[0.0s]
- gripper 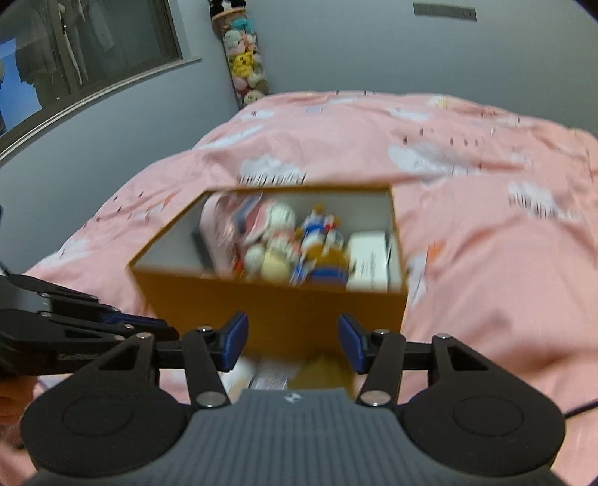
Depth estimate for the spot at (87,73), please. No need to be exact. 92 cm
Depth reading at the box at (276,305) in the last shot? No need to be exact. 23 cm
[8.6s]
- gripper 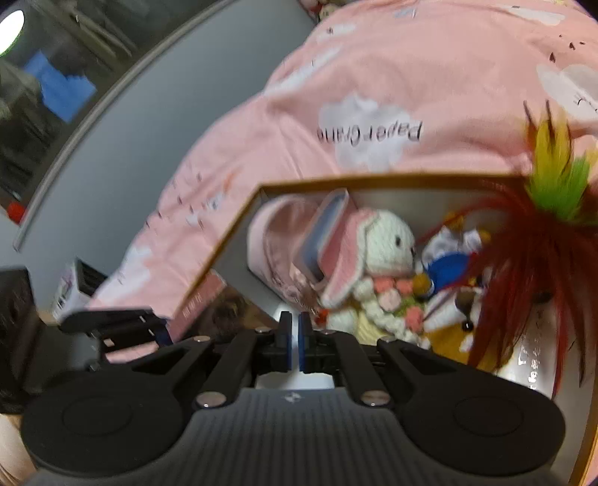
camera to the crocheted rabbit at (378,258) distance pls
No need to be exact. 19 cm
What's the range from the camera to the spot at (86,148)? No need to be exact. 86 cm
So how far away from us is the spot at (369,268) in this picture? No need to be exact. 19 cm
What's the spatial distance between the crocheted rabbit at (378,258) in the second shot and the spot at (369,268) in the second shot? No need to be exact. 1 cm
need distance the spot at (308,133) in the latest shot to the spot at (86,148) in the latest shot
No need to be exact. 105 cm
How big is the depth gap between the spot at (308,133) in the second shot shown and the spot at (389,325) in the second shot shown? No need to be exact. 20 cm
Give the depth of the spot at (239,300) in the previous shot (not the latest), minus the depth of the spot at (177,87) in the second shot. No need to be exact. -79 cm
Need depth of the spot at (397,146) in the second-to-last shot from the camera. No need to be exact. 52 cm
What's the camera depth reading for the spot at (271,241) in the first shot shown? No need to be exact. 35 cm
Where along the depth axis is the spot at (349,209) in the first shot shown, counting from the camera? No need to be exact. 38 cm
